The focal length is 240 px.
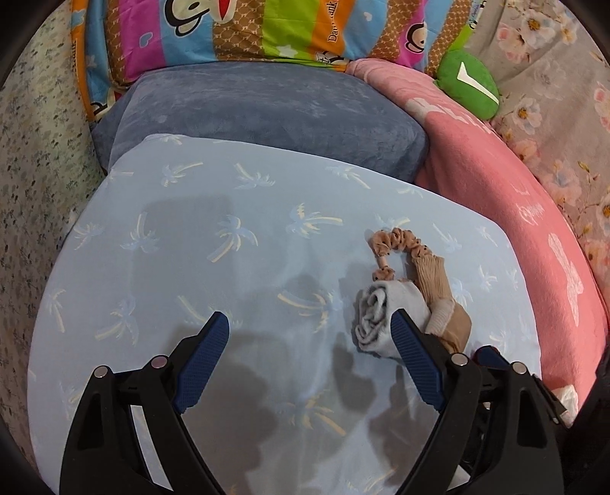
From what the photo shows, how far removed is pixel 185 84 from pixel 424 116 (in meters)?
0.580

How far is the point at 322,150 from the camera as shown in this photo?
415mm

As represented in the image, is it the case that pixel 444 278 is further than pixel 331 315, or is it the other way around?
pixel 444 278

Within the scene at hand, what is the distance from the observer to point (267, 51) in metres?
0.491

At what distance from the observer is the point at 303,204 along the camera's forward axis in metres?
0.238

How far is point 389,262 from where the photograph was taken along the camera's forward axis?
224 millimetres

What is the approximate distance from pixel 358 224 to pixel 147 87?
54.5 cm

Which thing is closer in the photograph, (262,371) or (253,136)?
(262,371)

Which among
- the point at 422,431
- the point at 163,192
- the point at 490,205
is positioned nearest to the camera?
the point at 422,431

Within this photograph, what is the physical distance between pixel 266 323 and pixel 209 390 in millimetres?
67

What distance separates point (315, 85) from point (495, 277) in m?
0.582

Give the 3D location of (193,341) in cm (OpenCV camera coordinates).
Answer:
(-5.0, 4.0, 8.6)

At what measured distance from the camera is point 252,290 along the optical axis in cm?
17.9

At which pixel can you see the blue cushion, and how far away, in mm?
(267, 111), 346 mm

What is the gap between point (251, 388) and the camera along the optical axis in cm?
13.9

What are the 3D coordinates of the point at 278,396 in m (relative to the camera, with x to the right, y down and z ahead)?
(-0.023, 0.103, 0.140)

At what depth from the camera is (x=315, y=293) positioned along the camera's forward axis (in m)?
0.190

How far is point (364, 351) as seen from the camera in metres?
0.172
